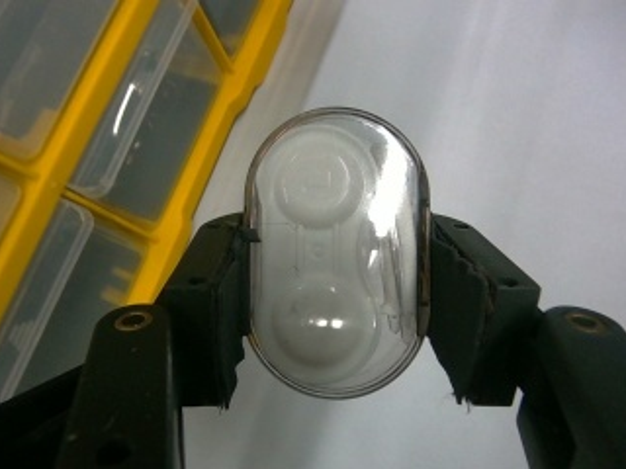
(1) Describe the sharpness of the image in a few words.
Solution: Slightly soft and grainy
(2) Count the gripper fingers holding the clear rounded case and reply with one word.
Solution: Two
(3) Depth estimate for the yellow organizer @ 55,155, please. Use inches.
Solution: 7
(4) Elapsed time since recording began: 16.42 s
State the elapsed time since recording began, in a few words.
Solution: 16.42 s
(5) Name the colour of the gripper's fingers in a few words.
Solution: Black
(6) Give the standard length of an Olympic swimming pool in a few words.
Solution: 50 metres
